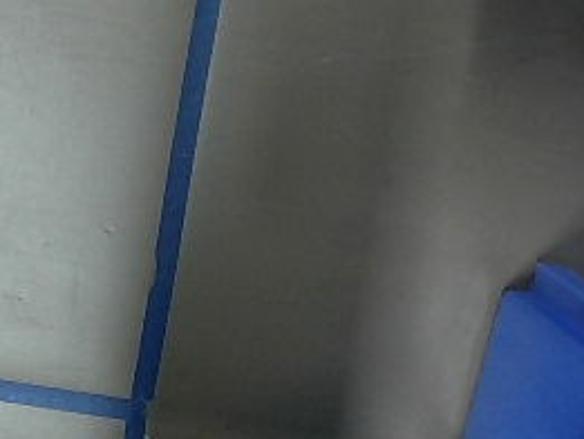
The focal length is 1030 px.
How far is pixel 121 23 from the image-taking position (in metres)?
0.418

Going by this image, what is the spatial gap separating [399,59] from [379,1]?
1.00 inches

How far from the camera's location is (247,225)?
443mm

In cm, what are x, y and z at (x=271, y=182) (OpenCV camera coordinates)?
(-0.9, -1.6, 44.1)

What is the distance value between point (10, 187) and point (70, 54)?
62mm

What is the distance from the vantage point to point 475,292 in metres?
0.462

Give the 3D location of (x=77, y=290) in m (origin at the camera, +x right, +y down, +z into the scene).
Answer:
(-0.092, 0.031, 0.441)

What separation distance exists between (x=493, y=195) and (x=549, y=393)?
0.293 feet

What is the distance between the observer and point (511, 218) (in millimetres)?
456

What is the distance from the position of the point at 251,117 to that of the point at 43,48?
3.60 inches

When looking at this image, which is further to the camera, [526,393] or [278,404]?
[278,404]

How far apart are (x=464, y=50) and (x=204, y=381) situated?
0.178m

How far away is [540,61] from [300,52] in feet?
0.322

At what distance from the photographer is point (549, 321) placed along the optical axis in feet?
1.374

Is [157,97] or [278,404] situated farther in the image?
[278,404]

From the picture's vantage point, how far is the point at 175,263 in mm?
443

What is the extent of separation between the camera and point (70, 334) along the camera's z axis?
44.4 centimetres

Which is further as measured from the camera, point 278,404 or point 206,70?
point 278,404

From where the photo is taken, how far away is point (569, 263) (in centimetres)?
46.4

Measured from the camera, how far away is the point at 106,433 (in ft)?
1.496

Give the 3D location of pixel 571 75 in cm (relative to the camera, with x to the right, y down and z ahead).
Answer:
(11.4, -6.0, 44.6)
